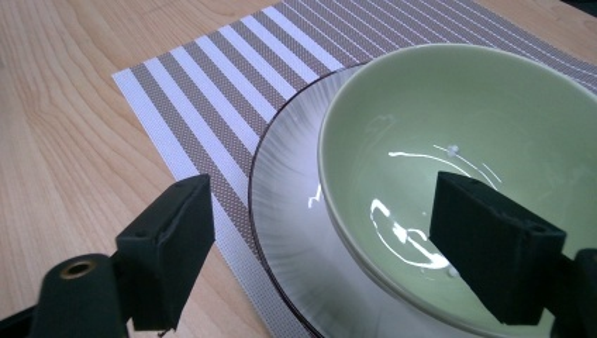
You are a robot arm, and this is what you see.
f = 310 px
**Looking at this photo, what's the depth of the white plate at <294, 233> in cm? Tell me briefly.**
The white plate at <294, 233> sits 16.3 cm from the camera.

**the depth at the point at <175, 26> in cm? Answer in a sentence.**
The distance between the lens and the point at <175, 26> is 27.1 cm.

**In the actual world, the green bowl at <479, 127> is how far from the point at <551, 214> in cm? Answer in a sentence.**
Measured in 3D, the distance from the green bowl at <479, 127> to the point at <551, 214> is 5.4 cm.

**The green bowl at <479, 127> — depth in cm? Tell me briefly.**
The depth of the green bowl at <479, 127> is 16.8 cm.

